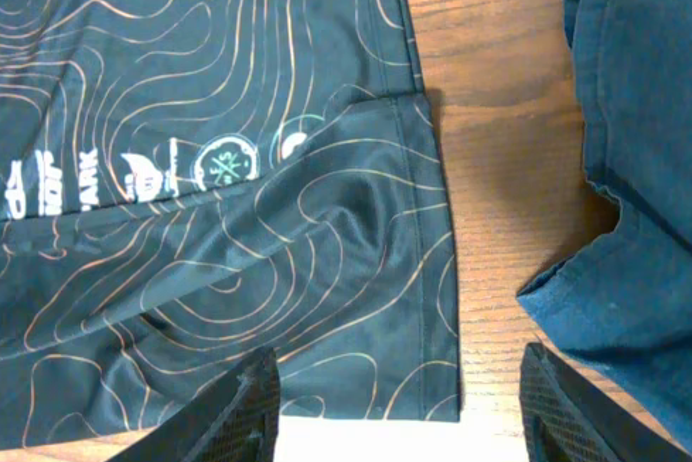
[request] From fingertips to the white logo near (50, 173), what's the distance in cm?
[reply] 31.5
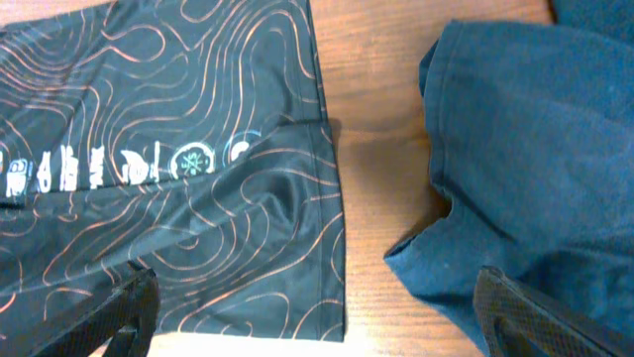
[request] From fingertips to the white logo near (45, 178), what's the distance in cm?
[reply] 33.7
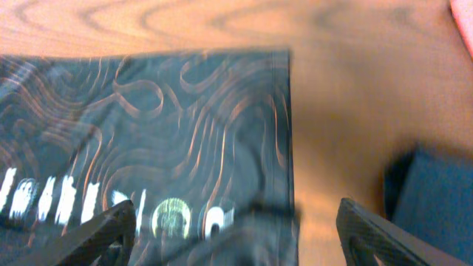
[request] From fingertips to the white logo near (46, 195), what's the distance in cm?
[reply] 28.4
